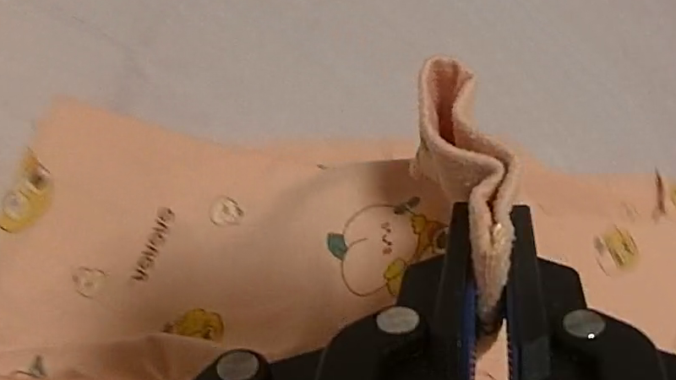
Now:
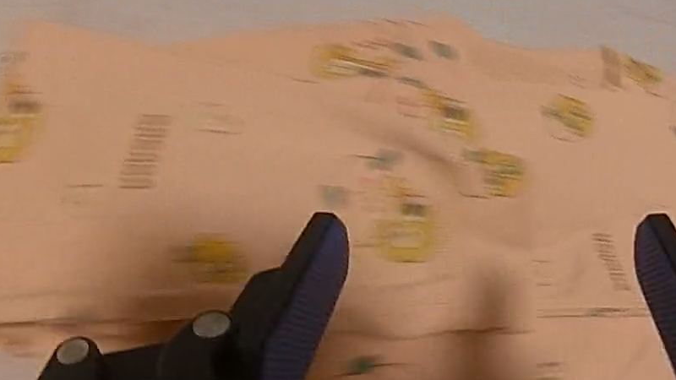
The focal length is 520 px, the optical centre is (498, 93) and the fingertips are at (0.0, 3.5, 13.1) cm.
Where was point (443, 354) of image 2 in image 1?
out of view
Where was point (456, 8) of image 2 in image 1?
[516, 129]
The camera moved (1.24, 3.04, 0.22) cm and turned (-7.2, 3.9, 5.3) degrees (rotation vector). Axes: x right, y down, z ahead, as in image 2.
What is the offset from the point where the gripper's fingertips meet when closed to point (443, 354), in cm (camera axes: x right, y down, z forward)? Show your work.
In image 1: out of view, so can't triangulate
Depth ≈ 17.6 cm
Right of the camera ≈ -2.1 cm
Down from the camera ≈ 9.8 cm
Offset = (right, down, depth) - fingertips = (-2.1, 9.8, 17.6) - (0.0, 3.5, 13.1) = (-2.1, 6.3, 4.5) cm
Between the fingers? no
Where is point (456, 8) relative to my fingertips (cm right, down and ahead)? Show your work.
In image 1: (516, 129)
Lens distortion: small
Corrected for the turn = (516, 129) rotated by (7.2, -3.9, -5.3) degrees = (481, 63)
Parallax in y = 63 - 8 = 55 px
Pixels from centre = 63 - 93 = -30 px
Depth = (focal length * move down - pixels from centre * move ahead) / parallax = (520 * 3.04 - (-30) * 0.22) / 55 = (1580.8 - (-6.6)) / 55 = 1587.4 / 55 = 28.9 cm
Right of the camera = (x - centre x) * depth / focal length = (456 - 498) * 28.9 / 520 = -2.3 cm
Down from the camera = (y - centre y) * depth / focal length = (8 - 93) * 28.9 / 520 = -4.7 cm
Offset = (right, down, depth) - fingertips = (-2.3, -4.7, 28.9) - (0.0, 3.5, 13.1) = (-2.3, -8.2, 15.8) cm
Between the fingers? no
